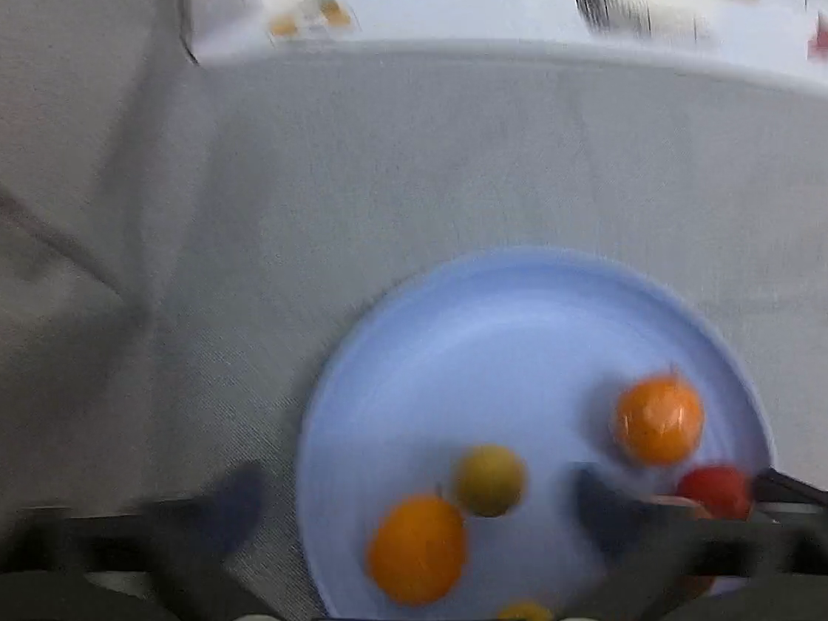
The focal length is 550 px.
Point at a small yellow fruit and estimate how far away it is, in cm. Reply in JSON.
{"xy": [489, 477], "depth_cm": 18.3}
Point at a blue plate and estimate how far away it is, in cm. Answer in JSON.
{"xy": [513, 347], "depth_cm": 22.4}
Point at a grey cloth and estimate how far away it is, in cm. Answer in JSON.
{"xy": [111, 257], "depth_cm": 20.0}
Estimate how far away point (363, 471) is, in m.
0.20
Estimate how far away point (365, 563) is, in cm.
18.2
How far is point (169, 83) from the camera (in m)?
0.26
